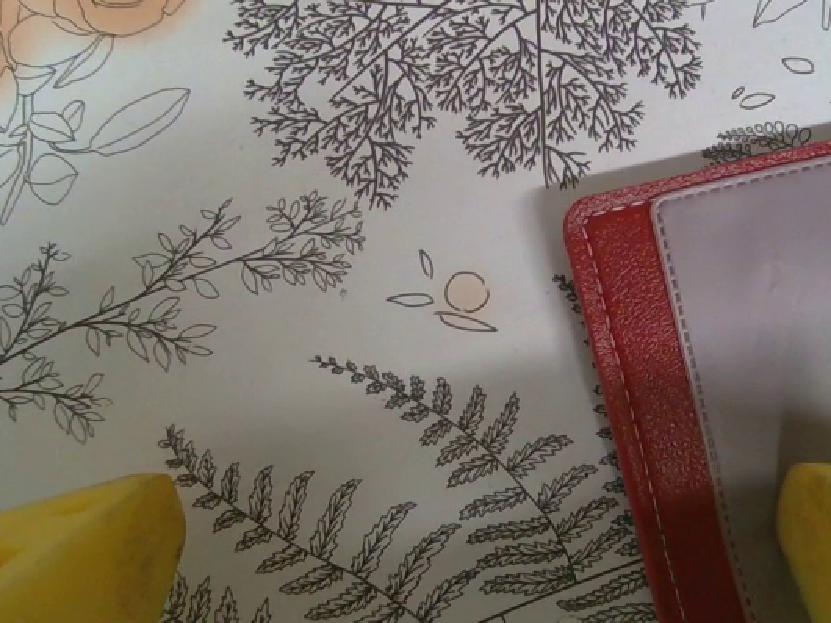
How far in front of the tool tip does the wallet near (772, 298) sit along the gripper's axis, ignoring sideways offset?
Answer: 21 mm.
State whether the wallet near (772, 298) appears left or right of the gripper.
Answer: Right.
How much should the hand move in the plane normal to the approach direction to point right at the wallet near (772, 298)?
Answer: 49 mm to the right, then 24 mm up.
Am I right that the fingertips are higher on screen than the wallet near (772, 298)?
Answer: No.
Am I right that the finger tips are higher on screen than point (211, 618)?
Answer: Yes.
